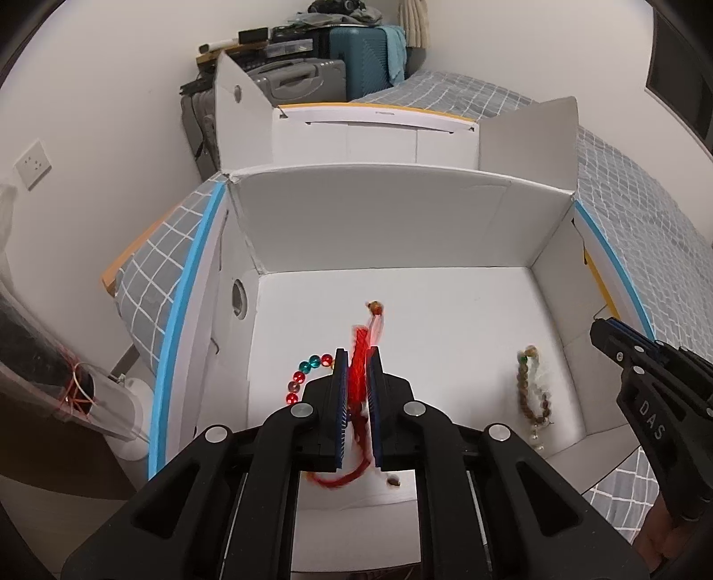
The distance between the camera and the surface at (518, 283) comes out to 0.283 meters.
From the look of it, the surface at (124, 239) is 0.572 meters from the camera.
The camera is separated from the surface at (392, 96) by 0.679 meters.
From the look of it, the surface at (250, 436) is 0.068 meters from the camera.
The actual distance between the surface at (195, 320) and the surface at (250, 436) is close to 0.088 meters.
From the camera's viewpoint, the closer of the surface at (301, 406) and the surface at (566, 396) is the surface at (301, 406).
